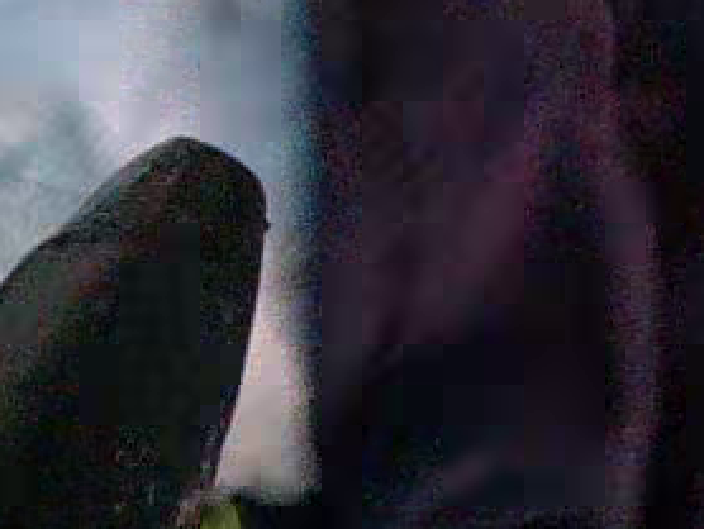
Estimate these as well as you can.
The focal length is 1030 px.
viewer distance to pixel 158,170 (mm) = 93
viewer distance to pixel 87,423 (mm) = 72
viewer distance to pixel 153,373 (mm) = 81
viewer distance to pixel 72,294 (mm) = 75
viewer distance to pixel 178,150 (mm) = 98
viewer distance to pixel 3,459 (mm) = 65
